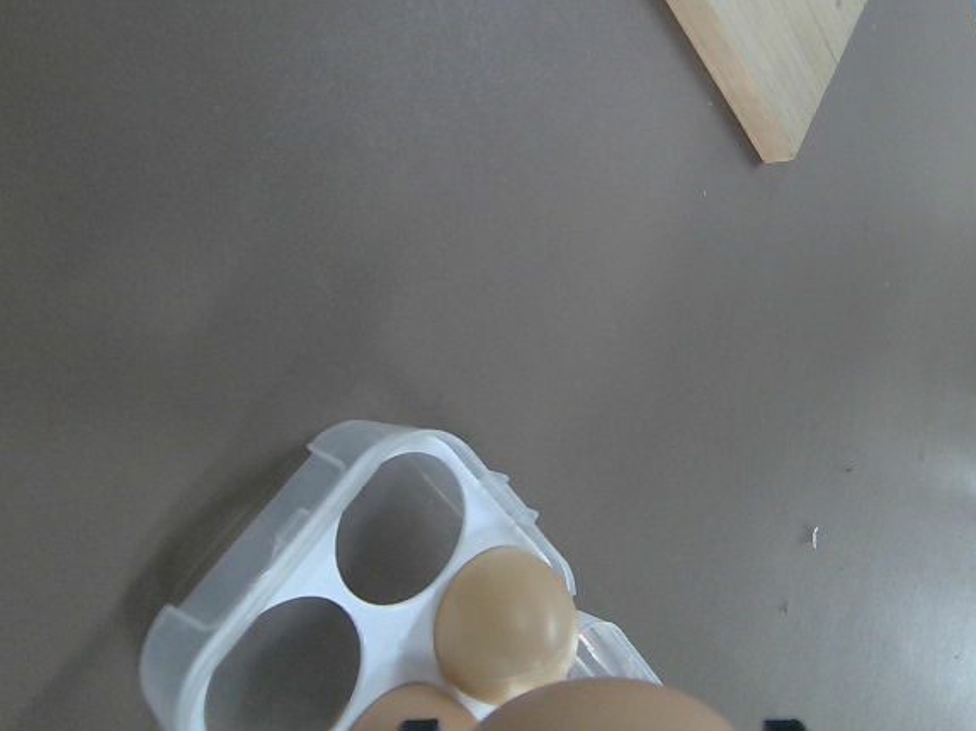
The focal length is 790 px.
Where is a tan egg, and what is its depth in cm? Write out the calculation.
Location: (507, 626)
Edges: (435, 651), (570, 595)
Span in pixels = √((570 − 435)² + (651 − 595)²) = 146 px
Real span ≈ 4.1 cm
Depth = focal length × real span / span in pixels = 790 × 4.1 / 146 = 22.2 cm
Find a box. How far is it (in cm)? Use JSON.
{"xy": [347, 602], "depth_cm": 20.1}
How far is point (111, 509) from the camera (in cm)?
19.1
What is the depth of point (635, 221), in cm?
32.4
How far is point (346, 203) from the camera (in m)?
0.232
